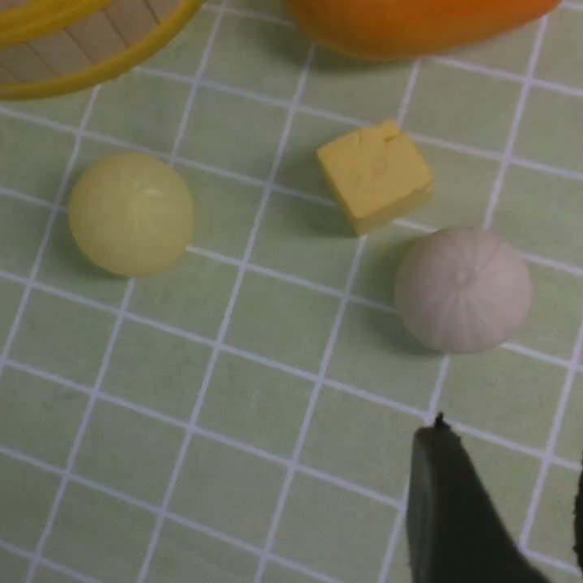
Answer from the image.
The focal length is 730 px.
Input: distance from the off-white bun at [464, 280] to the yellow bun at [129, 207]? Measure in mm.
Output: Roughly 140 mm.
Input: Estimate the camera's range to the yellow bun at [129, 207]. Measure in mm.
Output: The camera is 313 mm from the yellow bun at [129, 207].
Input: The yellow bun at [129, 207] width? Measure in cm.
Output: 5.5 cm, roughly.
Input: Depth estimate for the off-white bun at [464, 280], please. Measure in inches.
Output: The off-white bun at [464, 280] sits about 11.0 in away.
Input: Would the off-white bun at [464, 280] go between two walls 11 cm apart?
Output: yep
